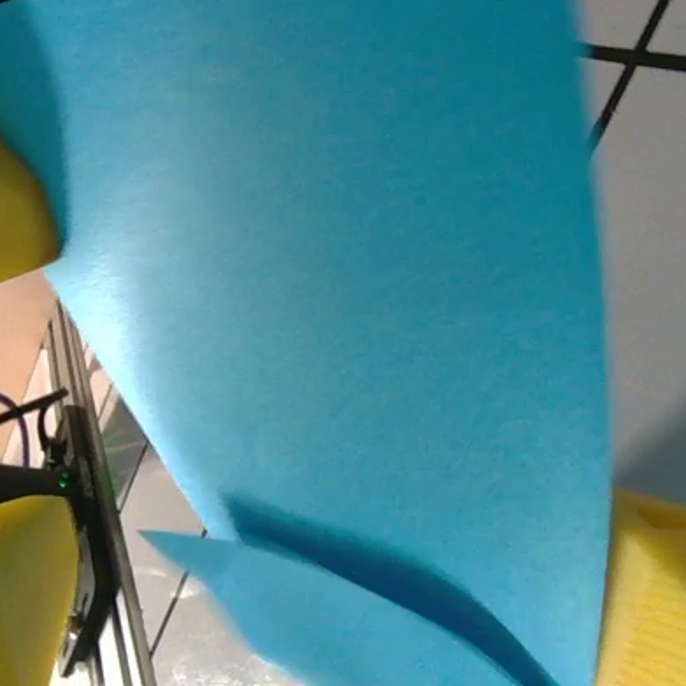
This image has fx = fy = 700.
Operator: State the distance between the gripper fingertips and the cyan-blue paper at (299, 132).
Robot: roughly 5.5 cm
